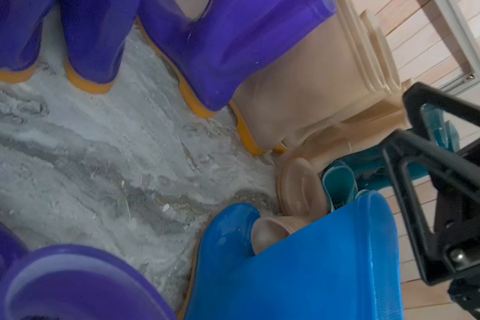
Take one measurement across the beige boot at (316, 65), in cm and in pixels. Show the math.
Physical size ≈ 25.9 cm
Opposite edges: (233, 110), (368, 37)
Size in the image = √((368 − 233)² + (110 − 37)²) = 153 px
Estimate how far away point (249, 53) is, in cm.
37.9
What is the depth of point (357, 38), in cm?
39.0
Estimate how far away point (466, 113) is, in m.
0.168
